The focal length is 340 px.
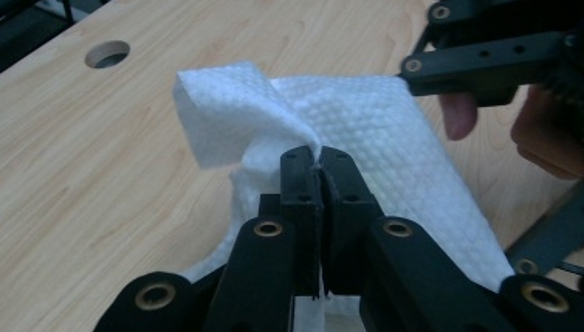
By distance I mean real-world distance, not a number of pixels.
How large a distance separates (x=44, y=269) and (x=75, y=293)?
0.109 feet

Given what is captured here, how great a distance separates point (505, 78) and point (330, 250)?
0.094 metres

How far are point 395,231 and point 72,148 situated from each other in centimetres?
30.6

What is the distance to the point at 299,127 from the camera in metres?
0.108

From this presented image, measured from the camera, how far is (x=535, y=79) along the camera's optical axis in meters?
0.120

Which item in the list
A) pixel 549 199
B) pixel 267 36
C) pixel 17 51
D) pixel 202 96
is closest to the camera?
pixel 202 96

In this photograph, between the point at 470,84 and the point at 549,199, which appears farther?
the point at 549,199

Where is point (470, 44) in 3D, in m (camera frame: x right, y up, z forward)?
(0.070, 0.048, 0.132)

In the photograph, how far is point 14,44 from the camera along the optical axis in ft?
4.654

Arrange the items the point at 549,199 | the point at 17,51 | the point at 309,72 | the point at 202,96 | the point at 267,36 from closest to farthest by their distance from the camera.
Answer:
the point at 202,96 < the point at 549,199 < the point at 309,72 < the point at 267,36 < the point at 17,51

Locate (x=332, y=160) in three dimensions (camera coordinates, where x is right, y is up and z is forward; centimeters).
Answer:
(1.1, 0.2, 9.6)

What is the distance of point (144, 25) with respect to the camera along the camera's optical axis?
0.392 meters

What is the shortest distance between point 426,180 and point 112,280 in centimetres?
21.3

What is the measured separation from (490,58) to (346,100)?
54 mm

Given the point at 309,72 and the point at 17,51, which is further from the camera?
the point at 17,51

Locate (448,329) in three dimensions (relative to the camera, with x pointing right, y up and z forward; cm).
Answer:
(2.2, -2.3, 4.7)

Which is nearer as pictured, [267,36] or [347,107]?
[347,107]

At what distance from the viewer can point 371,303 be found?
74 millimetres

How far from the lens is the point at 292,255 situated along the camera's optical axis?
2.52 inches

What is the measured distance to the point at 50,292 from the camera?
0.216 meters

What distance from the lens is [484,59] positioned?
0.118 meters

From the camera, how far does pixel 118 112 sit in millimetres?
311

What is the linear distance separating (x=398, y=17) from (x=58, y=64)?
380 millimetres
